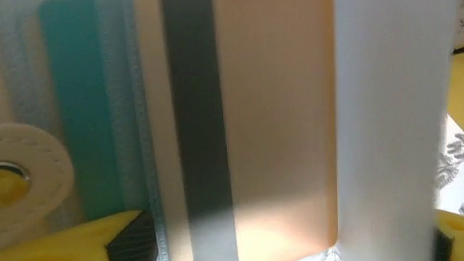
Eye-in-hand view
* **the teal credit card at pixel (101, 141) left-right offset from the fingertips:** Left by 4.3 cm
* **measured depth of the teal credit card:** 8.7 cm
